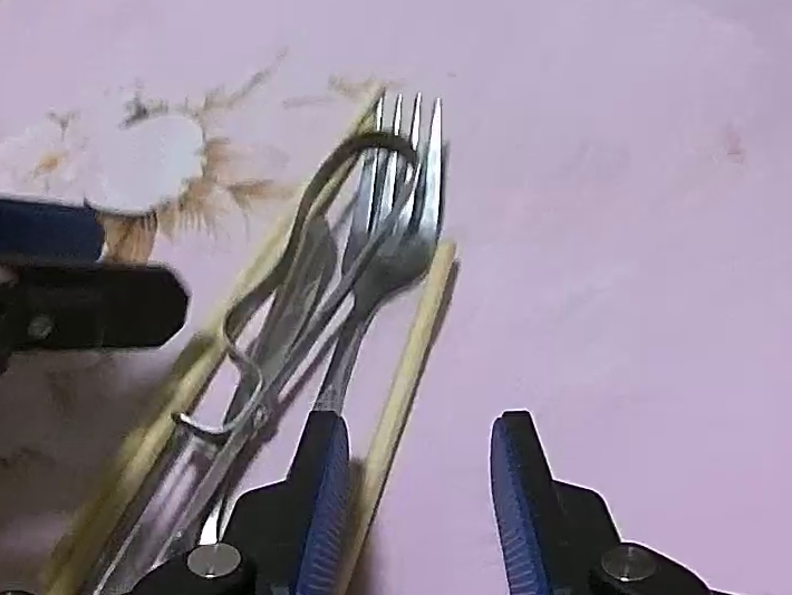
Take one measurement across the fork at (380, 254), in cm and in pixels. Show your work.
Actual size ≈ 2.3 cm
Endpoints: (346, 247), (430, 264)
Size in the image = √((430 - 346)² + (264 - 247)²) = 86 px
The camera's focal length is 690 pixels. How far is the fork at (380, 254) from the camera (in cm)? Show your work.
Depth = focal length · actual size / size in the image = 690 · 2.3 / 86 = 18.5 cm
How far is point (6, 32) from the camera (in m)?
0.312
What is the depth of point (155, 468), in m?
0.140
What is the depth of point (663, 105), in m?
0.230
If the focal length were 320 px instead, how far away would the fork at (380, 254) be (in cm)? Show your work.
Depth = focal length · actual size / size in the image = 320 · 2.3 / 86 = 8.6 cm
